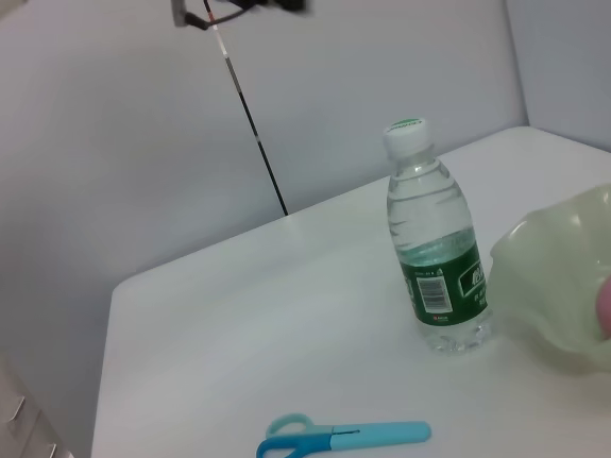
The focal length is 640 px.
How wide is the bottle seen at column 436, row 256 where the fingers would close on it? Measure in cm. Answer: 5.8 centimetres
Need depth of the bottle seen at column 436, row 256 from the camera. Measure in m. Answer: 0.457 metres
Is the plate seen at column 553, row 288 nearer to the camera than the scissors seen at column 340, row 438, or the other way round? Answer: the scissors
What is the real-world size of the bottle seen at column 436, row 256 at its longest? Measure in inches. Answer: 7.1 inches
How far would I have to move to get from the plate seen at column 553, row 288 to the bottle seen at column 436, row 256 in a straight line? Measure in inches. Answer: 4.5 inches
